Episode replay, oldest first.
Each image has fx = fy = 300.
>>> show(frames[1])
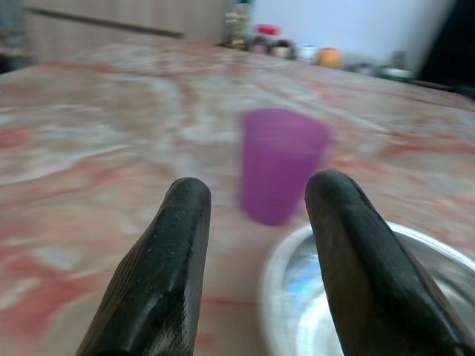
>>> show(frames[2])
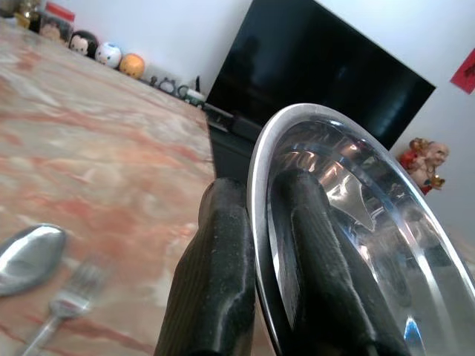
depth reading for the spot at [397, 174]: 7 inches
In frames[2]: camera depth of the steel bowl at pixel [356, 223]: 7 inches
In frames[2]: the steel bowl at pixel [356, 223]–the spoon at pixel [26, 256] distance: 9 inches
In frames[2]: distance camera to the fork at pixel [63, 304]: 8 inches
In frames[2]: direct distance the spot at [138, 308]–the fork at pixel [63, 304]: 2 inches
